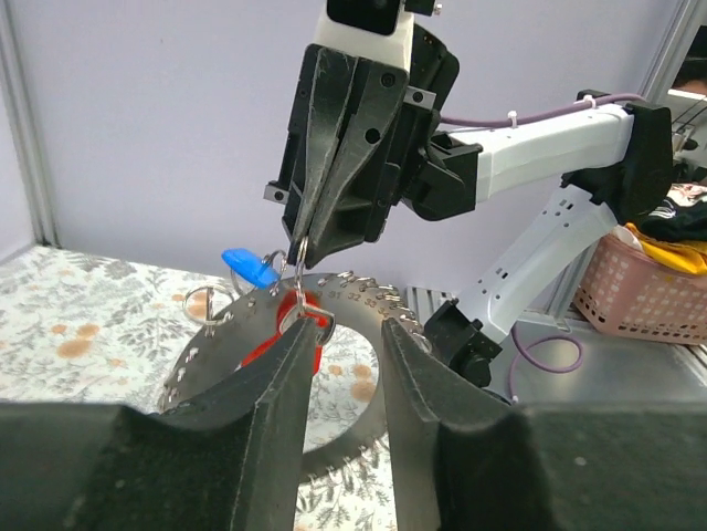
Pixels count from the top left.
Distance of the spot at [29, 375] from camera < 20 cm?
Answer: nope
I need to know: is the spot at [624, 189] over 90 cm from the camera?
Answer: nope
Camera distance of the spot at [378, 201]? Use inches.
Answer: ~10.2 in
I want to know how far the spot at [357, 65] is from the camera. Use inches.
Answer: ~9.0 in
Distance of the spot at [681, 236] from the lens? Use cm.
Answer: ~68.7 cm
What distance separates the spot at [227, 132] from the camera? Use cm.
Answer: ~75.0 cm
